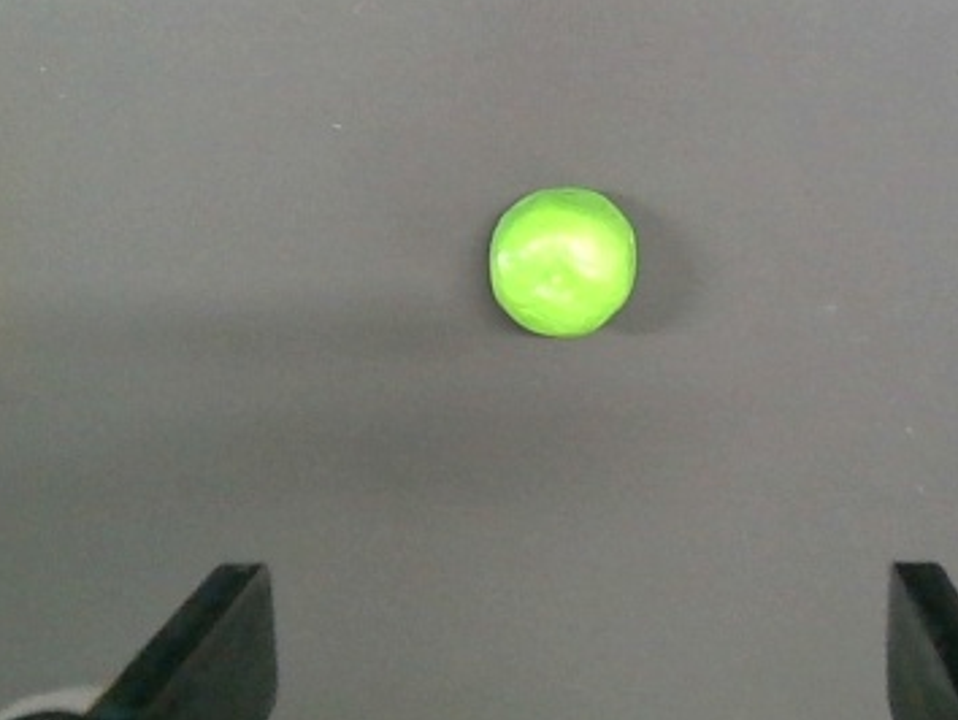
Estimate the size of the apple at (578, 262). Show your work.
True size ≈ 7.7 cm
Endpoints: (488, 262), (637, 262)
Size in pixels = 637 - 488 = 149 px
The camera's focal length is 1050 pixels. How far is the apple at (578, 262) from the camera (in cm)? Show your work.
Distance from the camera = focal length · true size / size in pixels = 1050 · 7.7 / 149 = 54.3 cm
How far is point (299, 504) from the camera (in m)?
0.63
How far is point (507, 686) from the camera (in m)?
0.65
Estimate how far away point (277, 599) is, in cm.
64.3
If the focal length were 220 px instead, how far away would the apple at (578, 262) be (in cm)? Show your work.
Distance from the camera = focal length · true size / size in pixels = 220 · 7.7 / 149 = 11.4 cm
